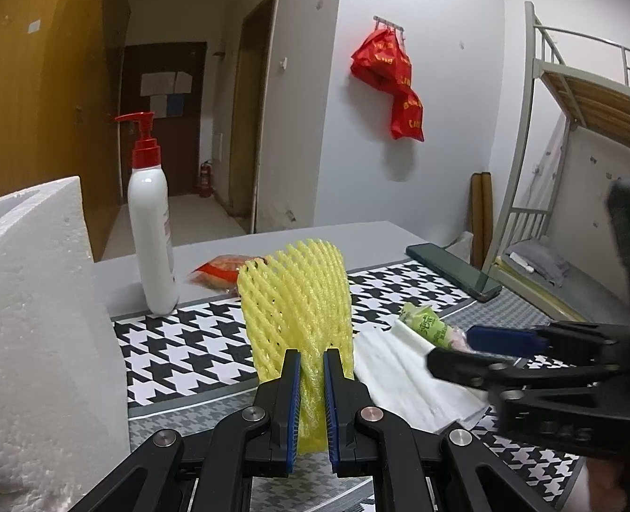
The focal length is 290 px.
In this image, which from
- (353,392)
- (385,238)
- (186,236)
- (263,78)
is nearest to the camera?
(353,392)

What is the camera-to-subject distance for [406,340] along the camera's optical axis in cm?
23.7

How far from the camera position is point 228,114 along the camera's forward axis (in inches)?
100.47

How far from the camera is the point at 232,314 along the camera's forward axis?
0.283m

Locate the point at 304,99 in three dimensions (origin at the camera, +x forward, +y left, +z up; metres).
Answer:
(1.349, 0.053, 0.818)

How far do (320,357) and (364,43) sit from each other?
1.441 m

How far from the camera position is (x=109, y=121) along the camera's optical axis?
2132 mm

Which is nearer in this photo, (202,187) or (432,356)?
(432,356)

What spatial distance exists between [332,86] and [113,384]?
4.427 ft

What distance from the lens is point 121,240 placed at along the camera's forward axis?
2.132 meters

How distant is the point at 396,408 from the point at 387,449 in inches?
5.66

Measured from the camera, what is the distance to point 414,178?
1.644m

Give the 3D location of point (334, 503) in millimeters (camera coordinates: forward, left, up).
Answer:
(125, -12, -146)

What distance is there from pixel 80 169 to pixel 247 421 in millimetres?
2043

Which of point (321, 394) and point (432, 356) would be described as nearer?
point (321, 394)

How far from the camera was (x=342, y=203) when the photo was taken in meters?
1.469

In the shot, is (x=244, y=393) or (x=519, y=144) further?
(x=519, y=144)

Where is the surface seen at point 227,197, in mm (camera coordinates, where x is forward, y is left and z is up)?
(2855, 899, 614)

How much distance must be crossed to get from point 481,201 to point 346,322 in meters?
2.317

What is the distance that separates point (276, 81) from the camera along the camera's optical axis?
1.596 m

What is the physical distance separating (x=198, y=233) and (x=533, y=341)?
8.278 feet

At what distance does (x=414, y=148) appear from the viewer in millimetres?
1544

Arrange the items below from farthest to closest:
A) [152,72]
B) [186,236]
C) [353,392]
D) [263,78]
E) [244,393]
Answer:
[152,72] → [186,236] → [263,78] → [244,393] → [353,392]
